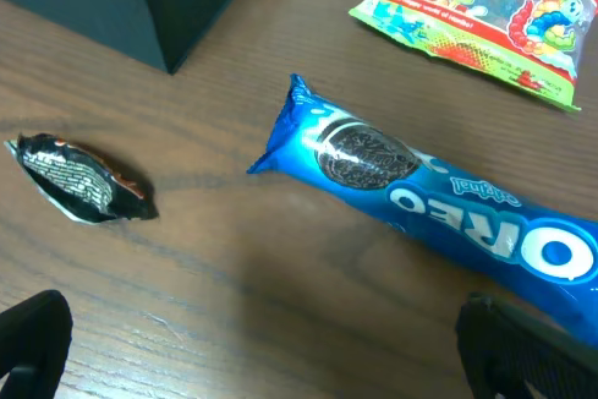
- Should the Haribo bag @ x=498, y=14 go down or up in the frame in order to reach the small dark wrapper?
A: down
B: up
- A
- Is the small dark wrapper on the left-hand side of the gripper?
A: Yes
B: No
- A
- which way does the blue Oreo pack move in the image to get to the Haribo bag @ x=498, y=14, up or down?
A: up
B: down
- A
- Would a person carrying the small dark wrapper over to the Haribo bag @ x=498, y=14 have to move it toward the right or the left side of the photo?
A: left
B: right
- B
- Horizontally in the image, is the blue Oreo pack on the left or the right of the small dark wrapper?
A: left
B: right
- B
